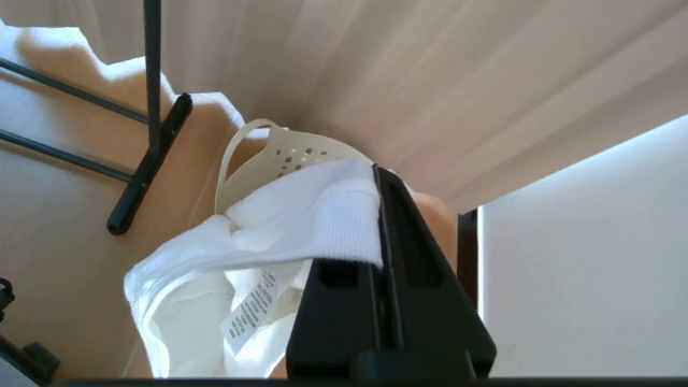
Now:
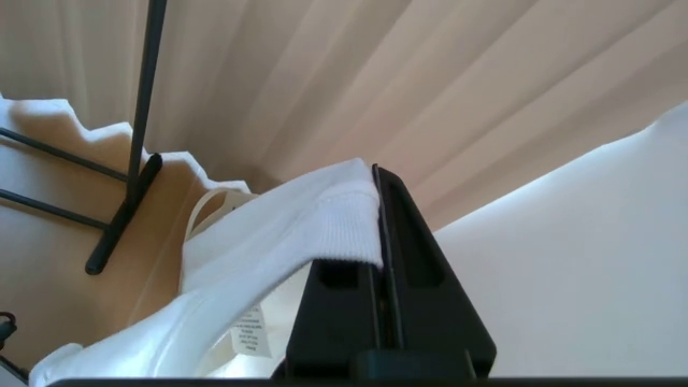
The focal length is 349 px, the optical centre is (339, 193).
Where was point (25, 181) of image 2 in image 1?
[35, 123]
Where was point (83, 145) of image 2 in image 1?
[101, 83]
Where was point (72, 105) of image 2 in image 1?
[86, 36]
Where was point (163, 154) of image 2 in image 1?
[193, 94]
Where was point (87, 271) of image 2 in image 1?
[110, 230]
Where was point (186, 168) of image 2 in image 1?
[220, 111]
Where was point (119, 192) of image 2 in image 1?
[144, 138]
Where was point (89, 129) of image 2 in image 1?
[107, 64]
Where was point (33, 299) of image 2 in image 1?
[50, 261]
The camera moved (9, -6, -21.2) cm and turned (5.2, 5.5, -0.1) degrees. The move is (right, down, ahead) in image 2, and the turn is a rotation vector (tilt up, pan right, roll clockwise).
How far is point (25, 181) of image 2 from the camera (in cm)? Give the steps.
Match in image 1: (35, 123)
Lens distortion: small
Corrected for the turn = (35, 123) rotated by (-5.2, -5.5, 0.1) degrees = (-24, 150)
Parallax in x = -24 - 25 = -49 px
Pixels from centre = -24 - 339 = -363 px
Depth = (focal length * move right - pixels from centre * move ahead) / parallax = (349 * 9 - (-363) * (-21.2)) / (-49) = (3141 - 7695.6) / (-49) = -4554.6 / (-49) = 93.0 cm
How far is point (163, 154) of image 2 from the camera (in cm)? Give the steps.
Match in image 1: (193, 94)
Lens distortion: small
Corrected for the turn = (193, 94) rotated by (-5.2, -5.5, 0.1) degrees = (156, 123)
Parallax in y = 123 - 154 = -31 px
Pixels from centre = 123 - 193 = -70 px
Depth = (focal length * move down - pixels from centre * move ahead) / parallax = (349 * (-6) - (-70) * (-21.2)) / (-31) = (-2094 - 1484) / (-31) = -3578 / (-31) = 115.4 cm
